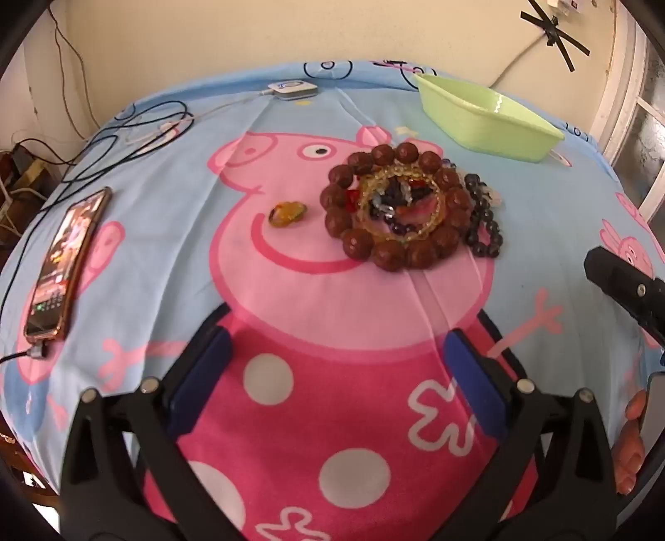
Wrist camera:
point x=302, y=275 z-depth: 13.4 cm.
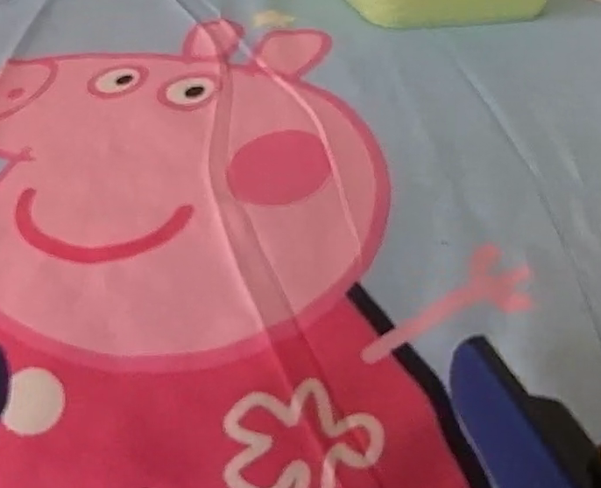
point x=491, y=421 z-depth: 9.9 cm.
